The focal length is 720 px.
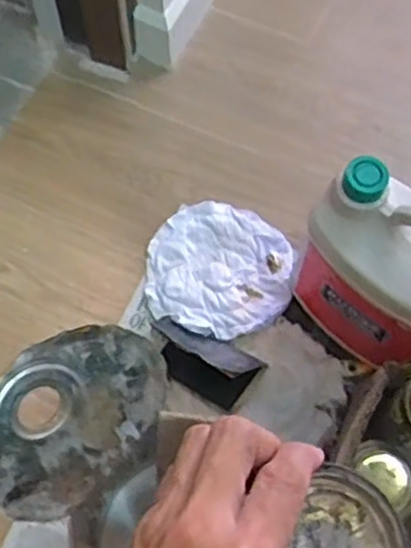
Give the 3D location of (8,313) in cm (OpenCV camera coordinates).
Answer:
(-23.2, 4.6, 84.4)

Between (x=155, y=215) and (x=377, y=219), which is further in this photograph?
(x=155, y=215)

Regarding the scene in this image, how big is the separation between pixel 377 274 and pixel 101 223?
1.233 ft

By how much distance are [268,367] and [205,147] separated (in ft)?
1.051

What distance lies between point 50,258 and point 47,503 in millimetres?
391

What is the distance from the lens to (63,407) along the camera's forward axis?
0.522 m

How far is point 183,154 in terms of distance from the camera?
0.948m

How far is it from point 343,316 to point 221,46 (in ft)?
1.504

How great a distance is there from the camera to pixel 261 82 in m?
1.003

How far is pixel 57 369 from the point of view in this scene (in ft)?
1.675

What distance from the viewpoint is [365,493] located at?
1.106ft

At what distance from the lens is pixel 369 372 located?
0.810m

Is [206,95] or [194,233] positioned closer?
[194,233]

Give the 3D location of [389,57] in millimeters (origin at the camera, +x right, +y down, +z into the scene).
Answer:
(266, -314, 1020)

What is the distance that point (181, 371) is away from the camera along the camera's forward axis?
793 mm

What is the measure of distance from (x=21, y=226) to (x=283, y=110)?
39.0cm

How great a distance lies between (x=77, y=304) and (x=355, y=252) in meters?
0.352

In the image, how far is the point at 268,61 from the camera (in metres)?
1.005

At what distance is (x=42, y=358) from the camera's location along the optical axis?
19.84 inches

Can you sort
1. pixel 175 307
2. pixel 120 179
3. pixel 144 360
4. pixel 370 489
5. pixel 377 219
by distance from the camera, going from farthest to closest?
pixel 120 179, pixel 175 307, pixel 377 219, pixel 144 360, pixel 370 489

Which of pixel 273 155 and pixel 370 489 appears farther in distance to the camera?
pixel 273 155

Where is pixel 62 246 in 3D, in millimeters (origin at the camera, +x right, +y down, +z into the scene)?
(-177, -35, 883)

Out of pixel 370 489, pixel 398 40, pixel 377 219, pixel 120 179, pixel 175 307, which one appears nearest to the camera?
pixel 370 489
